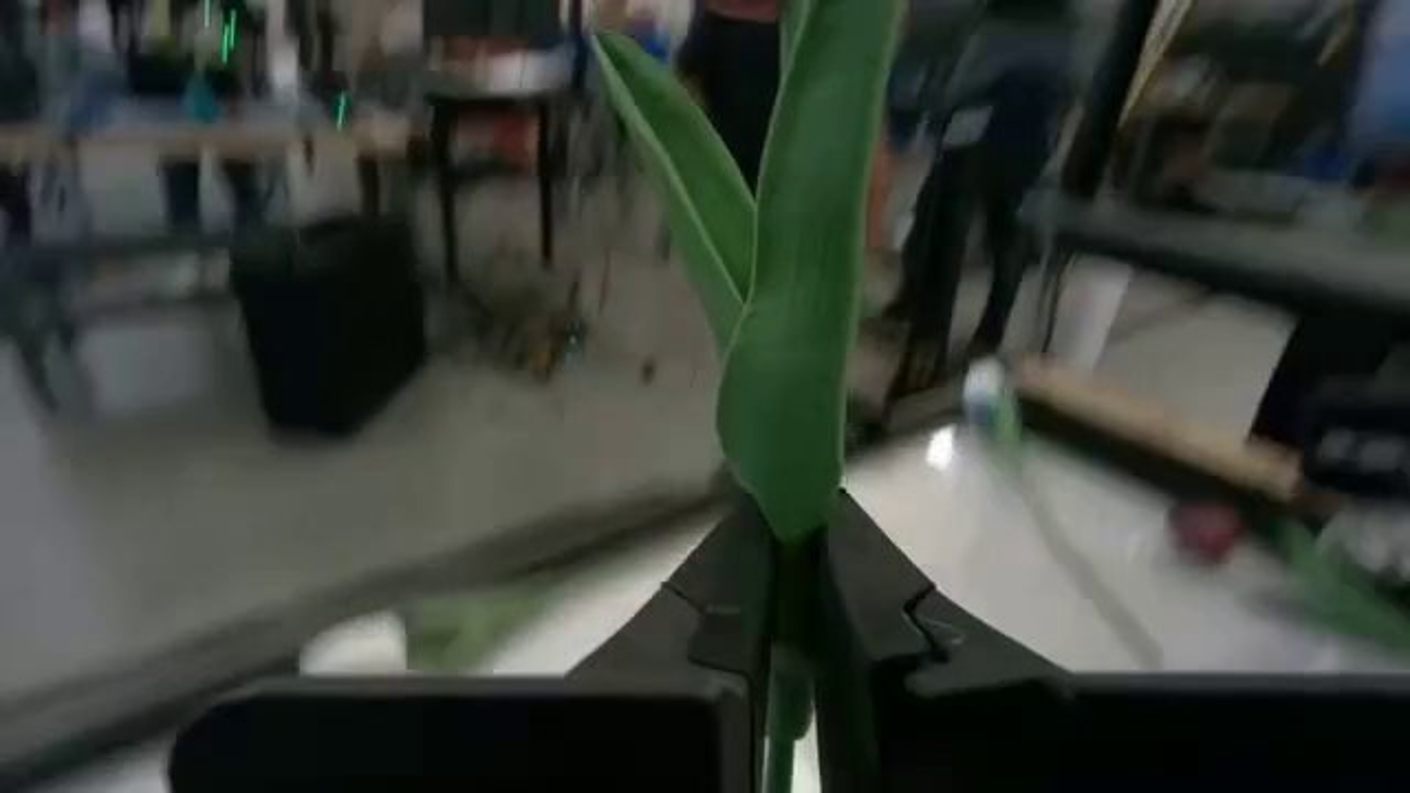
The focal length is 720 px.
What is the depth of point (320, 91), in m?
2.715
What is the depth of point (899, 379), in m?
2.742
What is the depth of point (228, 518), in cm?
185.0
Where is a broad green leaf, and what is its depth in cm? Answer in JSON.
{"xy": [785, 364], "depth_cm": 9.3}
